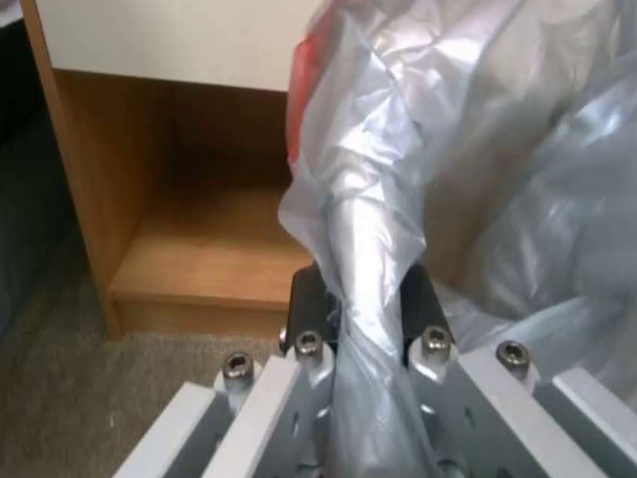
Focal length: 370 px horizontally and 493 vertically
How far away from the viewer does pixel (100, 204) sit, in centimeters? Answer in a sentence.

The estimated depth of pixel (100, 204) from the camera is 44.0 cm.

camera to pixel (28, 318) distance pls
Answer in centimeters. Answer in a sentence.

The z-distance from the camera to pixel (28, 318) is 49.9 cm.

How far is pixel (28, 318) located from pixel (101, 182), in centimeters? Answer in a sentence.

In the real scene, pixel (28, 318) and pixel (101, 182) are separated by 19.4 cm, point to point.

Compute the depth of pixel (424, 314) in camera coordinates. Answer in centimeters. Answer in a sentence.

The camera is separated from pixel (424, 314) by 11.0 cm.

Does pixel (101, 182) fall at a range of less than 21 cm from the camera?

No

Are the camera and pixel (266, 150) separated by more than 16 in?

Yes

